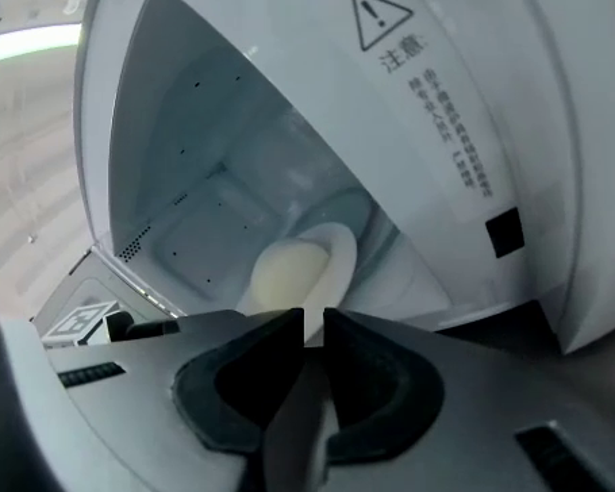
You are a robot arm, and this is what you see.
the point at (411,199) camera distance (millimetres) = 55
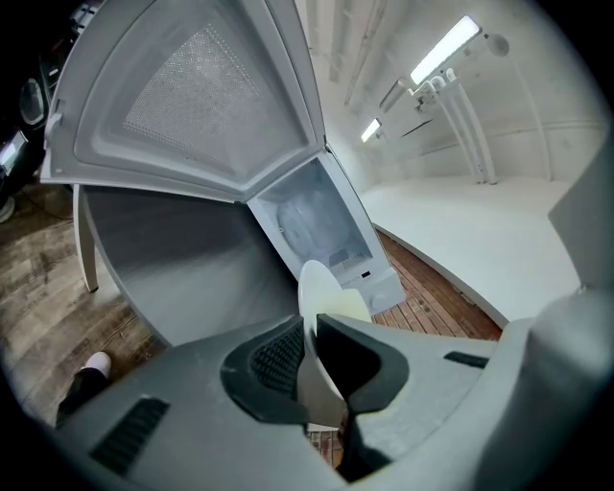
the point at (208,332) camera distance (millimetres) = 135
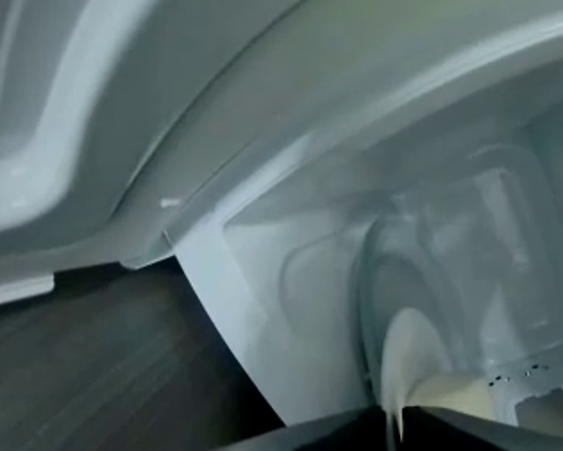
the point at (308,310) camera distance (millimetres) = 117
